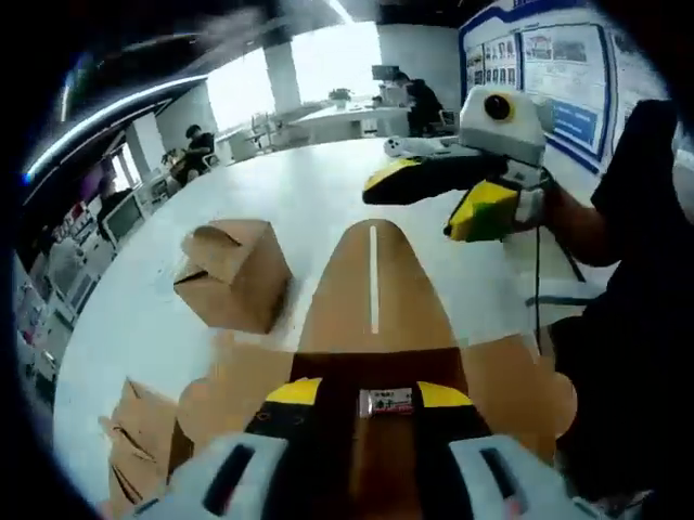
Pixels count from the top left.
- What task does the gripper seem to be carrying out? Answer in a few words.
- Packing a small item into a box
- how far between the boxes at (233, 273) and the spot at (294, 391)
Roughly is fine. Spell it out.
- Thirteen centimetres
- How much distance separates the camera from the boxes at (233, 273)? Roughly is fine. Spell it out.
- Eighteen centimetres
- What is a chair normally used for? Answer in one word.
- Sitting
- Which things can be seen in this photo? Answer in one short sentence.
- There are brown cardboard boxes on a white table, a small wrapped item, yellow-and-black grippers, people, desks and a wall display board.
- Which has the lower depth value, the spot at (294, 391) or the table at (315, 183)?
- The spot at (294, 391)
- dist the spot at (258, 197) to the table at (315, 183)? Roughly is fine. Spell it out.
- Fourteen centimetres
